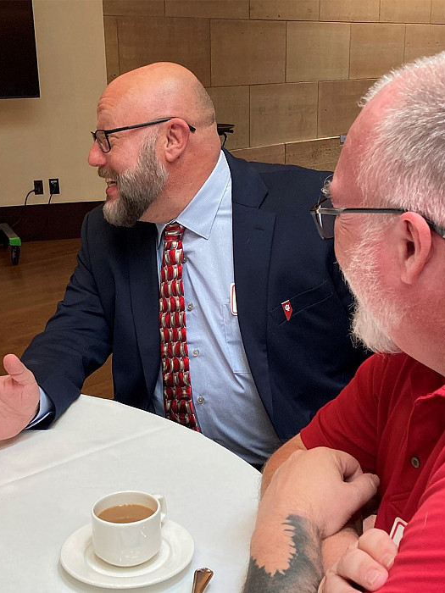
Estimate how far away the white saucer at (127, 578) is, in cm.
94.3
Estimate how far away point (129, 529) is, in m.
0.927
